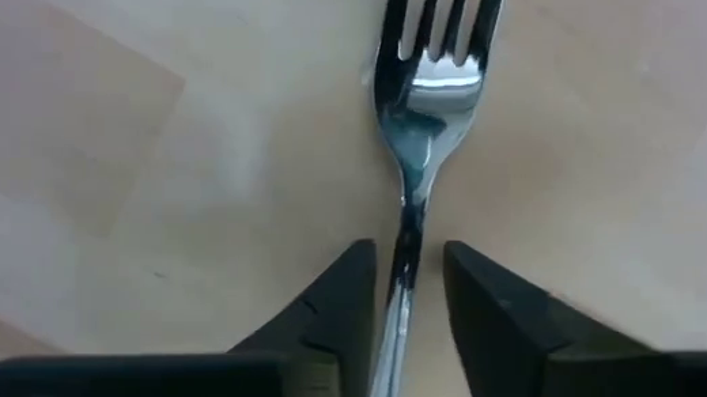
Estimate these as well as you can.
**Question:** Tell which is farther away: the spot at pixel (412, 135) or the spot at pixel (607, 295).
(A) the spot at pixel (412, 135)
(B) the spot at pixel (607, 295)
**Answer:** B

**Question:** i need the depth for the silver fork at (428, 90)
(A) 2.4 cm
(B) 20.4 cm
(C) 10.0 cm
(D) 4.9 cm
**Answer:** C

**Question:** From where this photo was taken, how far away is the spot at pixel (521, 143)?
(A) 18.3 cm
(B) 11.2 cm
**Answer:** B

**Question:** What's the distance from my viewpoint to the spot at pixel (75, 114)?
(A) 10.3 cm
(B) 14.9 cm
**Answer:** A

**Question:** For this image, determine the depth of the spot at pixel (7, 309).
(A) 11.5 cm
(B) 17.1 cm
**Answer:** A

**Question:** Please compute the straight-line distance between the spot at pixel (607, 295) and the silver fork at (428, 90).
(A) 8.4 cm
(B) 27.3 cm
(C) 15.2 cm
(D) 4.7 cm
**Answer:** A

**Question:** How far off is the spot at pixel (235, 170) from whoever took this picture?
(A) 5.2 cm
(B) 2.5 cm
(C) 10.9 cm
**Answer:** C

